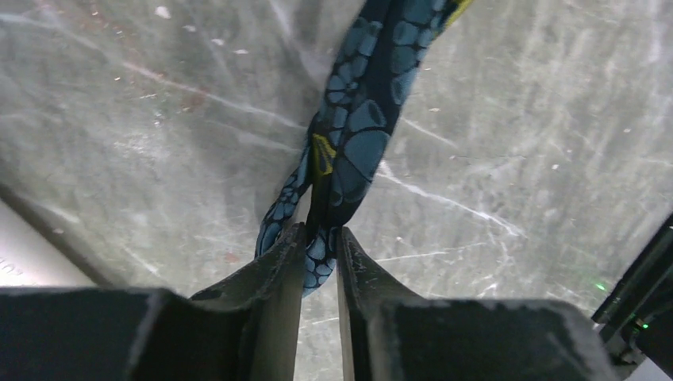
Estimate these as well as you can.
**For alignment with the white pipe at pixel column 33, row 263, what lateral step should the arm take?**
About 12 centimeters to the left.

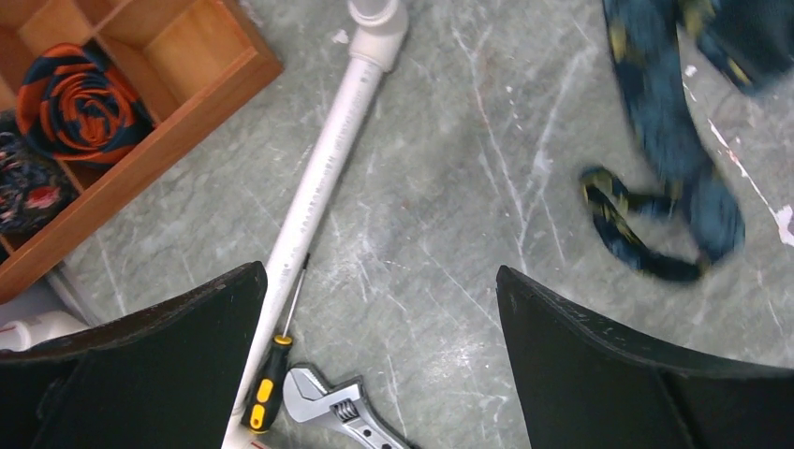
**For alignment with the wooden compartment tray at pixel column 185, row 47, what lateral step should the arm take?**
About 17 centimeters to the left.

